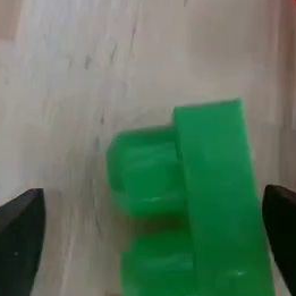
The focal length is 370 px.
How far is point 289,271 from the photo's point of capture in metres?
0.095

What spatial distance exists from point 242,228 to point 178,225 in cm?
1.9

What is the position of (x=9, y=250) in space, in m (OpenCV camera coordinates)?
(-0.030, 0.022, 0.078)

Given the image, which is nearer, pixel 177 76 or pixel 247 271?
pixel 247 271

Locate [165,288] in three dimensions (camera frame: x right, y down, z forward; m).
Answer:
(0.005, 0.038, 0.101)

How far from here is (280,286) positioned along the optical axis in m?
0.133

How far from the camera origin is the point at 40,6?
0.435 feet

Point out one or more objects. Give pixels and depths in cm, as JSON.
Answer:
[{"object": "small green brick", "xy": [195, 215], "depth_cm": 9.9}]

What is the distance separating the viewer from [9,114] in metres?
0.126

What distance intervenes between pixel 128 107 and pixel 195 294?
2.60 inches

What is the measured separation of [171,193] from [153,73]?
0.051 metres

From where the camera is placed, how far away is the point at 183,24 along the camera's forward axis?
0.140 m

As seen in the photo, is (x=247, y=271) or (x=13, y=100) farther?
(x=13, y=100)

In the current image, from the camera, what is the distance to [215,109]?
104 mm

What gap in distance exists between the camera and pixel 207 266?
0.321 feet

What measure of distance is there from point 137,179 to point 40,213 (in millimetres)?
29

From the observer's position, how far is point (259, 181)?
137 mm

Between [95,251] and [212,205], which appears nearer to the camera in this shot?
[212,205]
